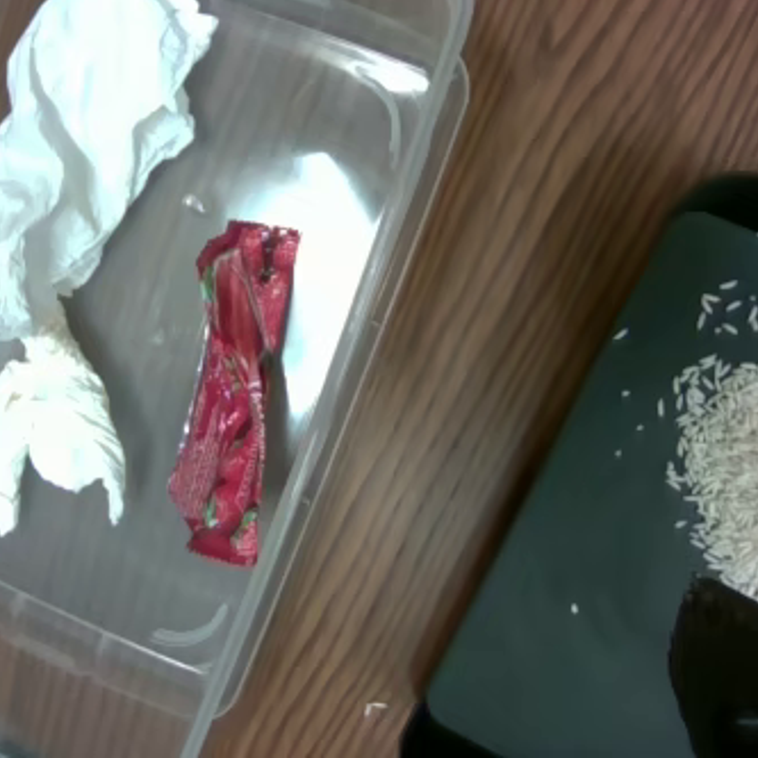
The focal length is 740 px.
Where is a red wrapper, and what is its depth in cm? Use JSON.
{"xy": [246, 258], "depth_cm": 30.7}
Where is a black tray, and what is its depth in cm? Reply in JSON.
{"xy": [551, 681], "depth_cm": 32.0}
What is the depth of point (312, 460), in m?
0.328
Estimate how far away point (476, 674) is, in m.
0.326
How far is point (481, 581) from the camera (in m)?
0.324
